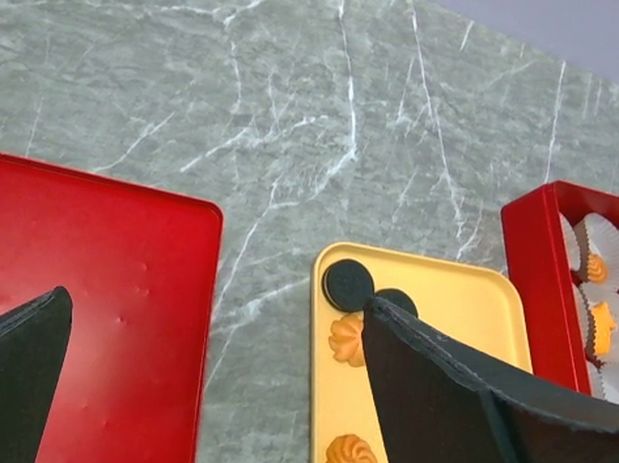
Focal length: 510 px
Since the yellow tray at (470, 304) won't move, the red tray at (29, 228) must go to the right in the image to meet it.
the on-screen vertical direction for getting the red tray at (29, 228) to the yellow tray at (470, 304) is down
